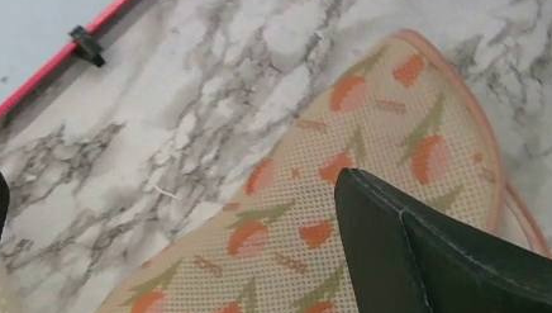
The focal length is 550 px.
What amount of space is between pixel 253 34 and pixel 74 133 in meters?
0.182

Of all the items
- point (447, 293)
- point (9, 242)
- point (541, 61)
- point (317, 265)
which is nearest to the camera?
point (447, 293)

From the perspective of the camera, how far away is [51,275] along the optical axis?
1.343ft

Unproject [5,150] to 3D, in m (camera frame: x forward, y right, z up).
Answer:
(0.457, -0.239, 0.005)

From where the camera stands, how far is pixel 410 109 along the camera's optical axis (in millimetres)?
346

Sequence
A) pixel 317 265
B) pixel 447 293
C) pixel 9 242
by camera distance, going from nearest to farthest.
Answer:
pixel 447 293, pixel 317 265, pixel 9 242

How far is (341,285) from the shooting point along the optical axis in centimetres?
33.8

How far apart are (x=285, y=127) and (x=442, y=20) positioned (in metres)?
0.164

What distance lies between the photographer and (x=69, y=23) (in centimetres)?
45.8

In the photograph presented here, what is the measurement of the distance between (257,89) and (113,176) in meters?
0.141

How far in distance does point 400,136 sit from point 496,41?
178mm

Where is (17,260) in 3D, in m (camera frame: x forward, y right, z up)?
(0.416, -0.205, -0.083)

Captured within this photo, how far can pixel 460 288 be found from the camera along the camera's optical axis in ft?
0.286

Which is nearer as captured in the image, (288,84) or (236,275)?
(236,275)

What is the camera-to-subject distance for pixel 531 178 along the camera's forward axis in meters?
0.420

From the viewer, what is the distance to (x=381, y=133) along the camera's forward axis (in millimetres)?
358

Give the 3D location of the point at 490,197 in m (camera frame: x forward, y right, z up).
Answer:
(0.328, 0.118, -0.022)

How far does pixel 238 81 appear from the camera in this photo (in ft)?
1.542

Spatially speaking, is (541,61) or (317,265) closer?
(317,265)

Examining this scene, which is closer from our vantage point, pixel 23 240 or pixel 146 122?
pixel 23 240

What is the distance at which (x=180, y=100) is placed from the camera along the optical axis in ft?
1.528

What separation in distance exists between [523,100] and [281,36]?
19.7cm

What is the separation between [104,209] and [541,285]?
0.393 metres
